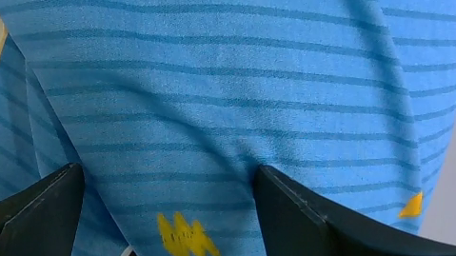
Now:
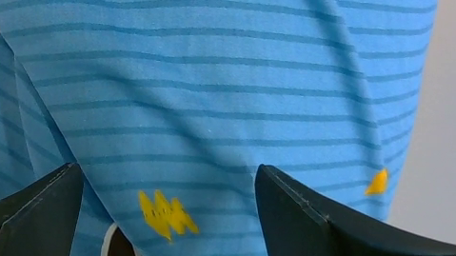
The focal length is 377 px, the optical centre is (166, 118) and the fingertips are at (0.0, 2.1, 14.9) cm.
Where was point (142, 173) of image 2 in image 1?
[161, 194]
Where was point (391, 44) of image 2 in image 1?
[435, 55]
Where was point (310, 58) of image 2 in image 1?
[350, 71]
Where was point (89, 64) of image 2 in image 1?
[106, 74]
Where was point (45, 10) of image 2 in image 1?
[59, 14]
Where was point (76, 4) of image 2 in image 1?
[94, 7]
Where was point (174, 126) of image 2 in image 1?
[197, 142]
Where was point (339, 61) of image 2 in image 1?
[380, 75]
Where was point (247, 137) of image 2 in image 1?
[277, 156]
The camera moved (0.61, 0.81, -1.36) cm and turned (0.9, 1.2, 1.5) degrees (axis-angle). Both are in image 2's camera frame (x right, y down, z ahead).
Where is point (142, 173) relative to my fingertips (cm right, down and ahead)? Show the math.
Match in image 1: (161, 194)
Lens distortion: small
With the camera's turn undone = (161, 194) rotated by (-0.9, -1.2, -1.5) degrees = (155, 200)
Shift in y = 200 - 173 = 27 px
Pixels from centre = 200 - 118 = 82 px
Depth = (focal length · move down - pixels from centre · move ahead) / shift = (377 · 0.81 - 82 · (-1.36)) / 27 = (305.37 - (-111.52)) / 27 = 416.89 / 27 = 15.4 cm
Right of the camera = (x - centre x) · depth / focal length = (142 - 166) · 15.4 / 377 = -1.0 cm
Down from the camera = (y - centre y) · depth / focal length = (173 - 118) · 15.4 / 377 = 2.2 cm
From the fingertips = (right, down, depth) - fingertips = (-1.0, 2.2, 15.4) - (0.0, 2.1, 14.9) = (-1.0, 0.1, 0.5) cm
Is that point where the fingertips would close? yes
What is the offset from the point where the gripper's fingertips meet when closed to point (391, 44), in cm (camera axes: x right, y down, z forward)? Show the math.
Match in image 1: (435, 55)
Lens distortion: small
With the camera's turn undone = (435, 55) rotated by (-0.9, -1.2, -1.5) degrees = (421, 55)
Shift in x = 421 - 391 = 30 px
Pixels from centre = 421 - 166 = 255 px
Depth = (focal length · move right - pixels from centre · move ahead) / shift = (377 · 0.61 - 255 · (-1.36)) / 30 = (229.97 - (-346.8)) / 30 = 576.77 / 30 = 19.2 cm
Right of the camera = (x - centre x) · depth / focal length = (391 - 166) · 19.2 / 377 = 11.5 cm
Down from the camera = (y - centre y) · depth / focal length = (44 - 118) · 19.2 / 377 = -3.8 cm
From the fingertips = (right, down, depth) - fingertips = (11.5, -3.8, 19.2) - (0.0, 2.1, 14.9) = (11.5, -5.9, 4.3) cm
Is that point where the fingertips would close? no
